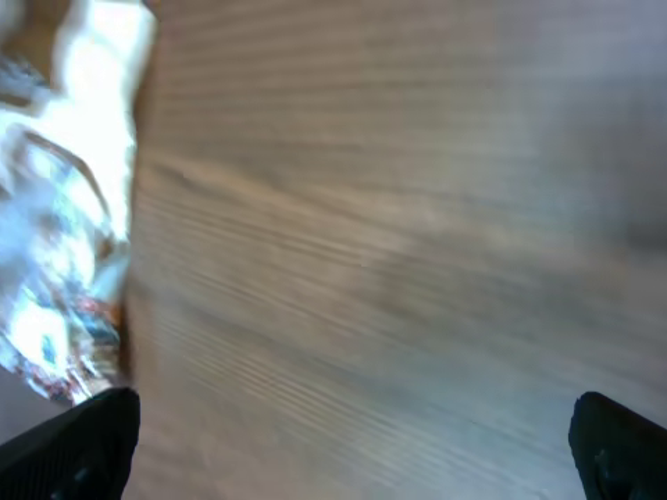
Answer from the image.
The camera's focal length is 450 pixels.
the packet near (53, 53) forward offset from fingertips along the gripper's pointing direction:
17 centimeters
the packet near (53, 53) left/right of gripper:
left
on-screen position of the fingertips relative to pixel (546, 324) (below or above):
below
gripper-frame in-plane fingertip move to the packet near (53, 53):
left: 15 centimeters, up: 7 centimeters
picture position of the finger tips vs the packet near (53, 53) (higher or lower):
lower
